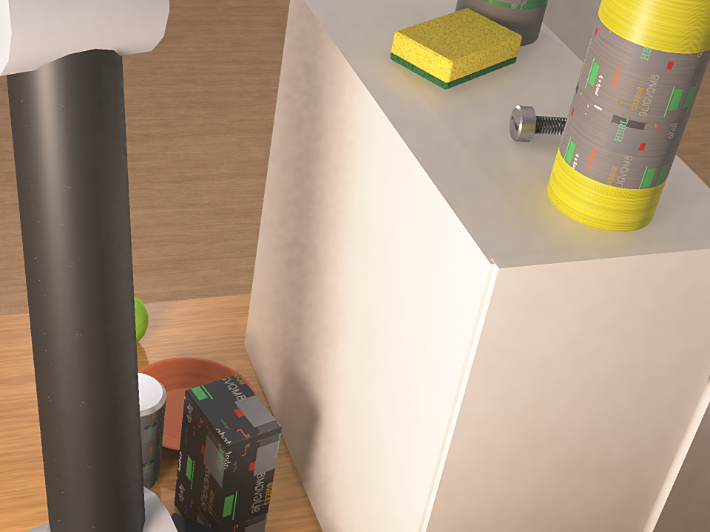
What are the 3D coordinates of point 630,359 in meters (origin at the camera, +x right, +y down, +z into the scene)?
(0.227, 0.077, 1.003)

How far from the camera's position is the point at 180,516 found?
3.983ft

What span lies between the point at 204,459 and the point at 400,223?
13.27 inches

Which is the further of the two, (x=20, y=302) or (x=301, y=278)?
(x=20, y=302)

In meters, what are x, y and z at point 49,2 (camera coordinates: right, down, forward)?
(-0.196, -0.169, 0.779)

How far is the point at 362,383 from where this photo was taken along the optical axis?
1.153 meters

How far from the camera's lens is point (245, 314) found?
157.4 centimetres

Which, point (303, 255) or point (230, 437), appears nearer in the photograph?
point (230, 437)

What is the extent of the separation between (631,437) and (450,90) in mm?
348

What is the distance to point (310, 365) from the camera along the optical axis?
1291mm

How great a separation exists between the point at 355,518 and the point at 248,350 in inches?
14.27

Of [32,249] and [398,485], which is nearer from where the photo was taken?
[32,249]

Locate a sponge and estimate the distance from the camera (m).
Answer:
(455,48), 1.111 m

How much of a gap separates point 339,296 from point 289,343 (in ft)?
0.586

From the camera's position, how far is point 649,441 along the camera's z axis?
1084 mm

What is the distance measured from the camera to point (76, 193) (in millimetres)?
861

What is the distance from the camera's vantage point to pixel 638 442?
1078 millimetres

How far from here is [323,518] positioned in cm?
129.2
